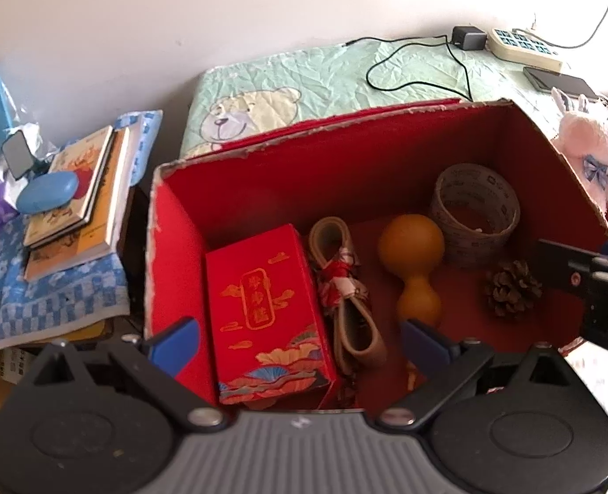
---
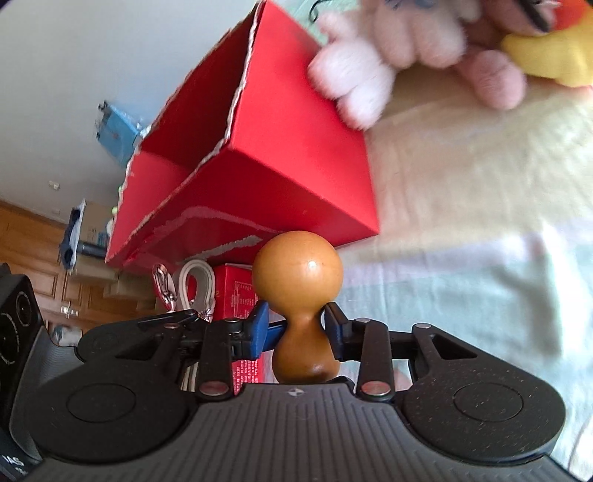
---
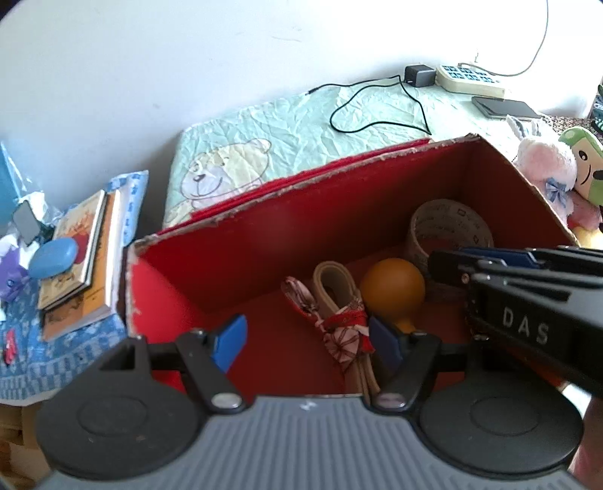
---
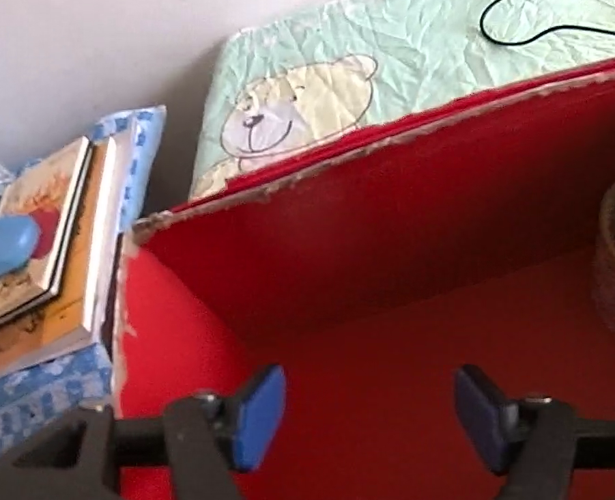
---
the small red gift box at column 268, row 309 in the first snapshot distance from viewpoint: 24.5 cm.
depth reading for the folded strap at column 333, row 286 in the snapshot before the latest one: 25.9 cm.
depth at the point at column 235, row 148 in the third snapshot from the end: 11.3 cm.
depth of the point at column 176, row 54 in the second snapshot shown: 61.0 cm.
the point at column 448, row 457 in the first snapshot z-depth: 4.6 cm.
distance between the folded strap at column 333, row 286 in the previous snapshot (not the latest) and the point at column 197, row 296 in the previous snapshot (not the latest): 13.0 cm.
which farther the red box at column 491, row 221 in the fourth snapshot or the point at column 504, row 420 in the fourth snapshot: The red box at column 491, row 221 in the fourth snapshot.
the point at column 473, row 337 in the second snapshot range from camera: 13.3 cm.
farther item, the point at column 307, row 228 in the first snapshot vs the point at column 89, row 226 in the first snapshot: The point at column 89, row 226 in the first snapshot.
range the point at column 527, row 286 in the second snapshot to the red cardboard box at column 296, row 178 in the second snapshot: 14.7 cm.
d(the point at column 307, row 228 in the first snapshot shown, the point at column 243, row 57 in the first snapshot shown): 44.0 cm.
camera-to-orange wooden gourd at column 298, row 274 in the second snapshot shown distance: 13.5 cm.
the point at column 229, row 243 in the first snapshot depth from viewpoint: 31.7 cm.
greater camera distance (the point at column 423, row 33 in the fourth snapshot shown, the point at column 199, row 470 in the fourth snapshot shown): The point at column 423, row 33 in the fourth snapshot shown.
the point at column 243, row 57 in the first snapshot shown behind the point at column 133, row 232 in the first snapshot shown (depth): 11.7 cm.
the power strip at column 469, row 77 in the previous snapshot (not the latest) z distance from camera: 47.3 cm.
